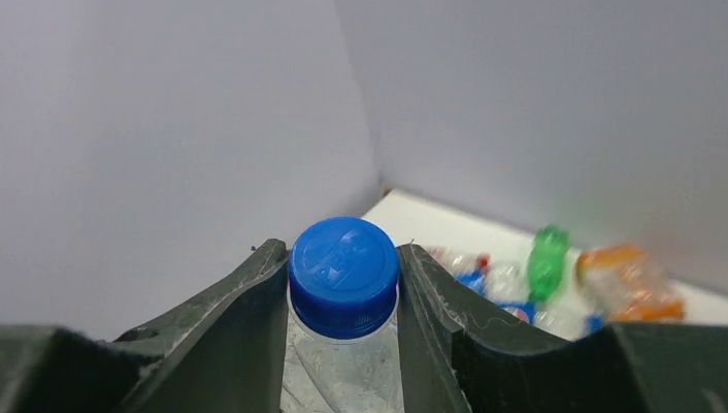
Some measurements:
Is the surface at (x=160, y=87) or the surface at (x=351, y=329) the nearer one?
Out of the surface at (x=160, y=87) and the surface at (x=351, y=329), closest to the camera is the surface at (x=351, y=329).
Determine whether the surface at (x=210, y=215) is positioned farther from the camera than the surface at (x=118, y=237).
Yes.
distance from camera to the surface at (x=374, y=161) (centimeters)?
The estimated depth of the surface at (x=374, y=161) from the camera is 111.3 cm.
